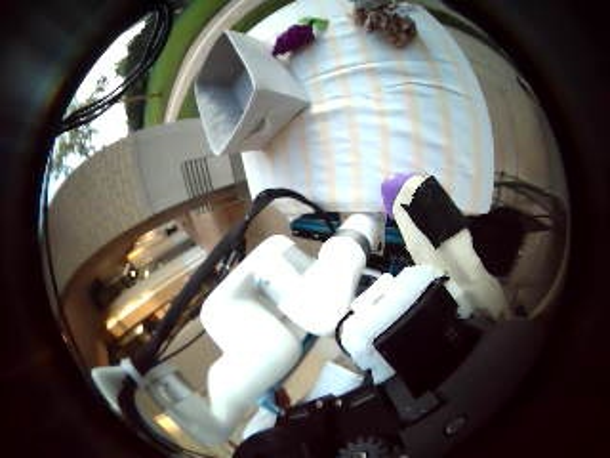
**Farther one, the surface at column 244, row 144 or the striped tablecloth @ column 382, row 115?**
the surface at column 244, row 144

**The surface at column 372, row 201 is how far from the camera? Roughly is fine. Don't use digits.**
three hundred six millimetres

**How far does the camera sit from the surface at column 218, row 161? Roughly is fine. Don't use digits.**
one thousand three hundred two millimetres

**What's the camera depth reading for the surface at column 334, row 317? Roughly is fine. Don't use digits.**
one hundred sixty-two millimetres

